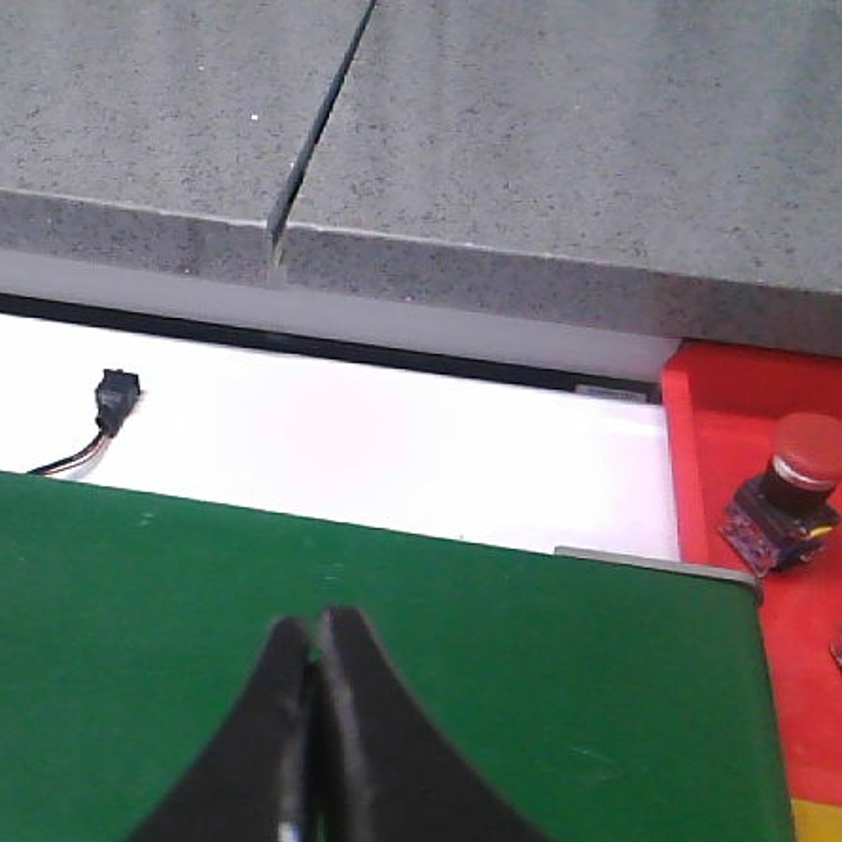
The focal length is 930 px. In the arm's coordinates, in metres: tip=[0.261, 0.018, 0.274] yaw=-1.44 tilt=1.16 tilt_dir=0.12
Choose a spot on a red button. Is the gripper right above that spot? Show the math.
Red button: pixel (816, 445)
Where the gripper would land: below the picture
Offset right in the picture ≈ 0.214 m
Offset up in the picture ≈ 0.220 m
Picture right, in the arm's axes = (cos(yaw), sin(yaw)) = (cos(-1.44), sin(-1.44)) = (0.130, -0.991)
Picture up, in the arm's axes = (-sin(yaw), cos(yaw)) = (0.991, 0.130)
Move = offset right × picture right + offset up × picture up = 0.214 × (0.130, -0.991) + 0.220 × (0.991, 0.130) = (0.246, -0.183) m
New position = tip + move = (0.261, 0.018) + (0.246, -0.183) = (0.507, -0.165) m
Distance to move = √(0.246² + (-0.183)²) = 0.307 m
Lined up (within 0.02 m)? 0.307 ≥ 0.02, so no
